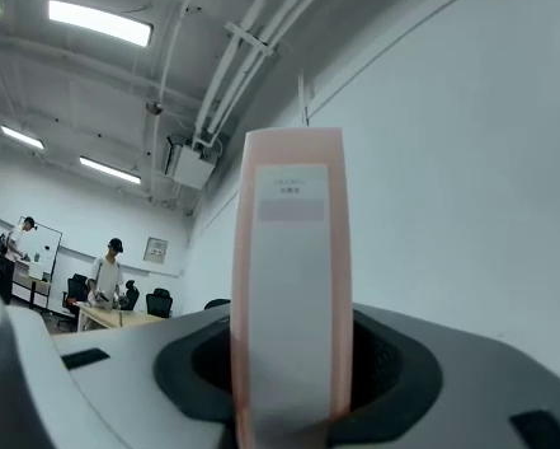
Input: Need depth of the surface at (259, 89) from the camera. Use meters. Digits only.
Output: 2.116
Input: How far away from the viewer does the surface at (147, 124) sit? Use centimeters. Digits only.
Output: 269.8
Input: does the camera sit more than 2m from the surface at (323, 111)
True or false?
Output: False
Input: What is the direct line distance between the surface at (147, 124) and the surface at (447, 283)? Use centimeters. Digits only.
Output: 398.2
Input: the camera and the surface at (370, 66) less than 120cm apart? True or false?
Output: True
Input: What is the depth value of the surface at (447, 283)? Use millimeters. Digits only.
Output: 337
